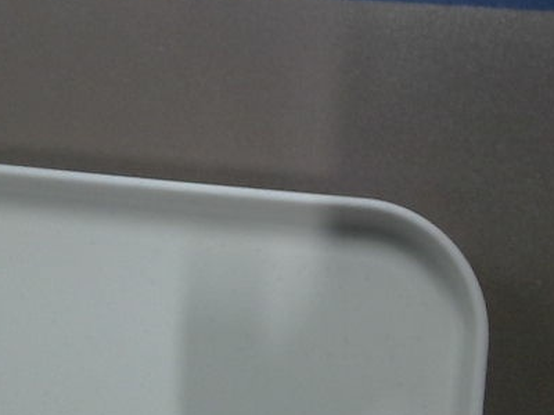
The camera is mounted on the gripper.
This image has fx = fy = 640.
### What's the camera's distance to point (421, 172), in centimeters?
It's roughly 17.6 cm from the lens.

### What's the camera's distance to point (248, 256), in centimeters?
It's roughly 18.3 cm from the lens.

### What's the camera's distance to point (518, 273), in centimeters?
It's roughly 16.7 cm from the lens.

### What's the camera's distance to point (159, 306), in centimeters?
It's roughly 18.8 cm from the lens.

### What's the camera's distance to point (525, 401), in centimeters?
It's roughly 16.3 cm from the lens.

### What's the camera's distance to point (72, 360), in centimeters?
It's roughly 19.2 cm from the lens.

